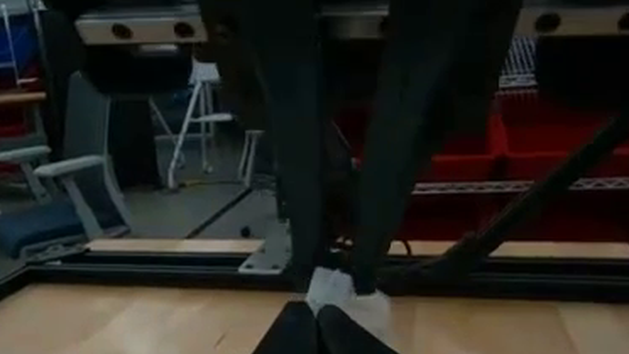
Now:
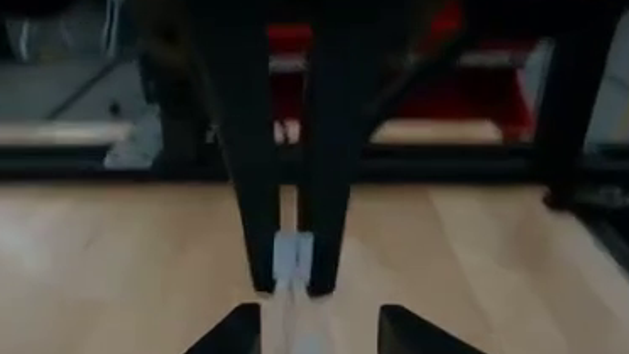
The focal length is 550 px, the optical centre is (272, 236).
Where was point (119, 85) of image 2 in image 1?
[252, 210]
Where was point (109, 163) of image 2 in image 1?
[242, 270]
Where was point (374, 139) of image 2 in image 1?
[495, 254]
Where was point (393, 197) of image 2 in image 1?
[518, 312]
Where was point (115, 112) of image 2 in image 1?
[246, 234]
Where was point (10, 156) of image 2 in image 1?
[160, 263]
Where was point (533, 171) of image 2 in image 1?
out of view
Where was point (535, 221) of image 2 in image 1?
out of view
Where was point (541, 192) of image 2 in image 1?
out of view
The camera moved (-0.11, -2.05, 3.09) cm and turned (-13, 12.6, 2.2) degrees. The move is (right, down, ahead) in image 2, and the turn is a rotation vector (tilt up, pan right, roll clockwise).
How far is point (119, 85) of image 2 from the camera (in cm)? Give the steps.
Match in image 1: (252, 210)
Lens distortion: small
Without the rotation = (252, 210) rotated by (13, -12.6, -2.2) degrees = (121, 81)
Shift in y = 81 - 85 = -4 px, too small to triangulate
Depth: about 353.5 cm
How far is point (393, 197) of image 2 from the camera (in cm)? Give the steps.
Match in image 1: (518, 312)
Lens distortion: small
Without the rotation = (518, 312) rotated by (13, -12.6, -2.2) degrees = (383, 179)
Shift in y = 179 - 197 = -18 px
Pixels from centre = 179 - 236 = -57 px
Depth = (focal length * move down - pixels from centre * move ahead) / shift = (550 * (-2.05) - (-57) * 3.09) / (-18) = (-1127.5 - (-176.13)) / (-18) = -951.37 / (-18) = 52.9 cm
